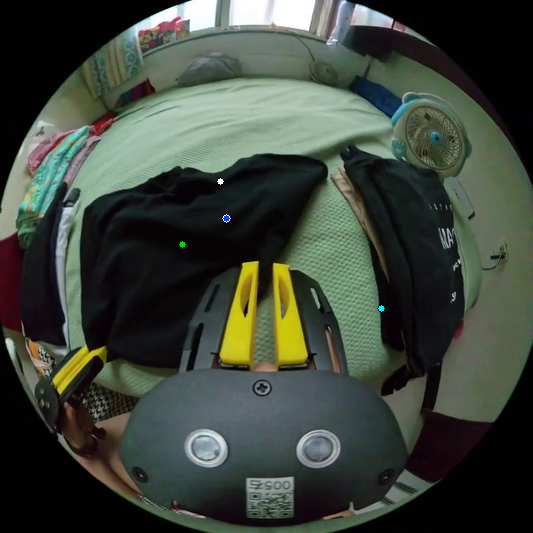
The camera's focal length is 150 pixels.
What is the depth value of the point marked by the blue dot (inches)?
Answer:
6.5
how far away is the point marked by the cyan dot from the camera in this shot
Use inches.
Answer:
6.7
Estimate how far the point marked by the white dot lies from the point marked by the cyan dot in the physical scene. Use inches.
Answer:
10.8
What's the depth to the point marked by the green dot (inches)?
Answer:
6.5
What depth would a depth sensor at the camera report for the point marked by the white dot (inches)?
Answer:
7.2
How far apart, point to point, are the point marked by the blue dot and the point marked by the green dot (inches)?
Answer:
2.4
